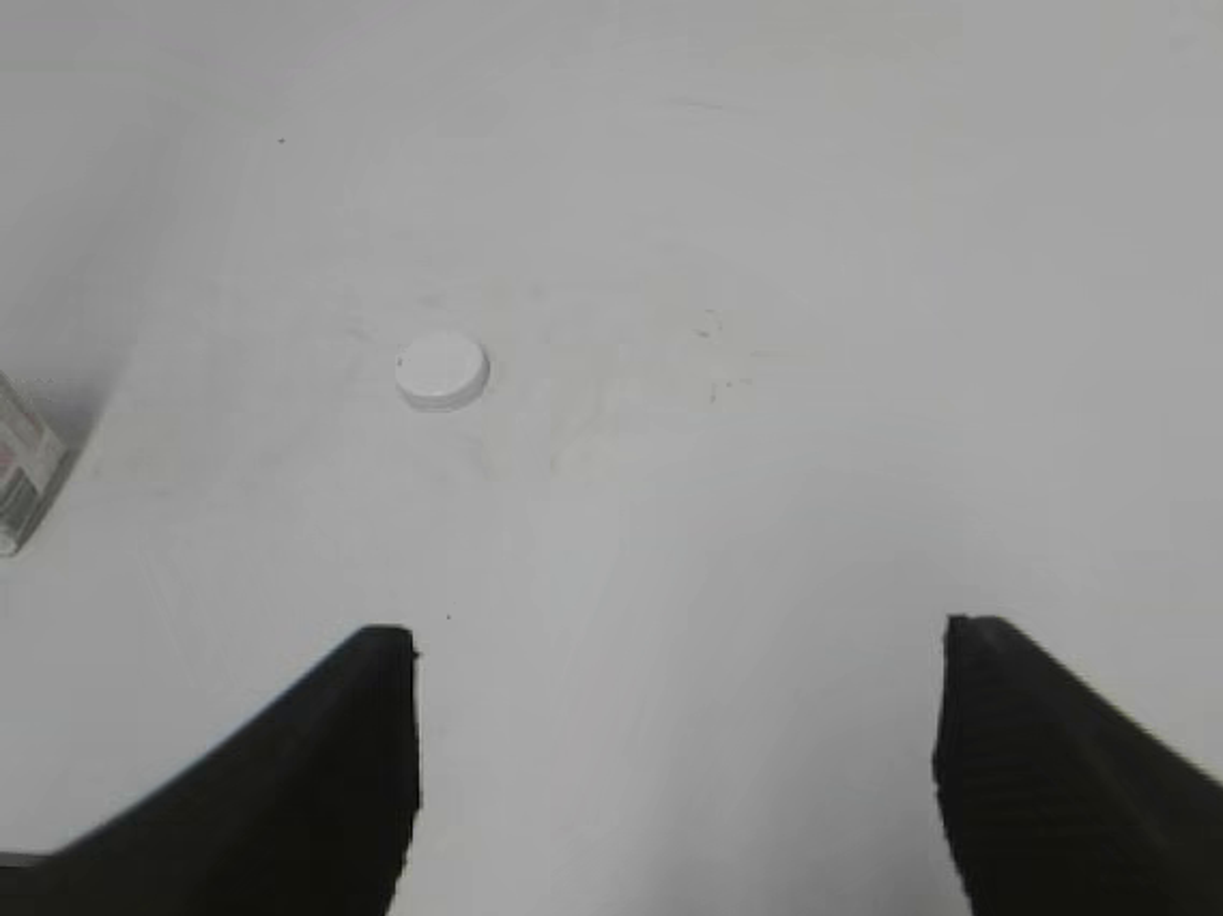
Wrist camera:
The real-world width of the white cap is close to 39 mm.
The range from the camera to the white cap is 454 mm.
